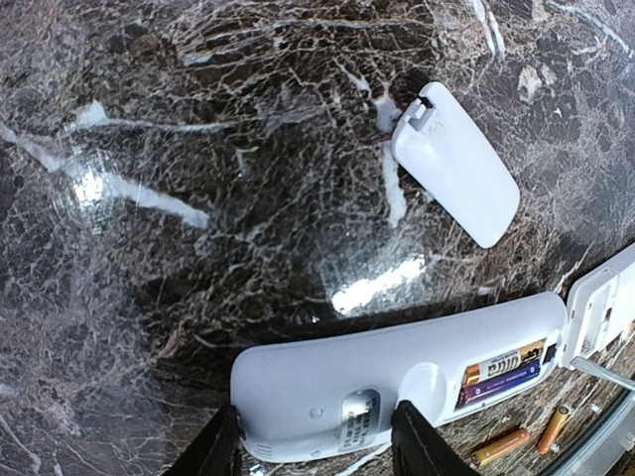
how far apart pixel <30, 386> and pixel <232, 59>
1. 0.065 metres
2. 0.121 metres
2

Quick one: depth of pixel <166, 117>?
1. 0.156 metres
2. 0.075 metres
3. 0.108 metres
2

Check the photo: how much farther is pixel <490, 229> than pixel <232, 59>?
1. 0.017 metres
2. 0.032 metres
2

How far apart are pixel <323, 262> and pixel <490, 229> in real space, point to point?
1. 0.104 metres
2. 0.021 metres
3. 0.035 metres
4. 0.061 metres
4

what is distance of pixel <73, 461> to the camera
1. 0.130 metres
2. 0.091 metres
2

What distance separates pixel <201, 255> from the camera?
1. 0.140 metres
2. 0.086 metres
2

Estimate how far from the lens pixel <30, 386> is.
1. 0.028 metres
2. 0.047 metres
3. 0.136 metres
4. 0.080 metres
4

What depth does the camera see pixel <323, 262> at?
1. 0.146 metres
2. 0.222 metres
3. 0.337 metres
4. 0.096 metres
4

